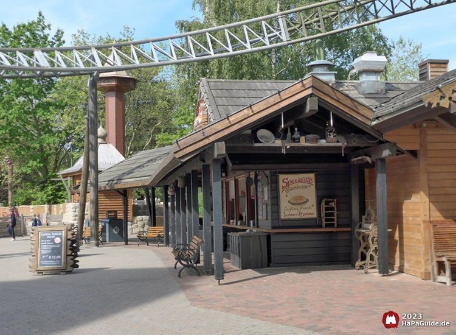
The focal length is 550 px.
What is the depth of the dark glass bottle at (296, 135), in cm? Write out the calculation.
Edge pixels: (296, 127), (294, 142)
Real size ≈ 30.4 cm
Size in pixels = √((296 - 294)² + (142 - 127)²) = 15 px
Distance = focal length · real size / size in pixels = 550 · 30.4 / 15 = 1114.7 cm
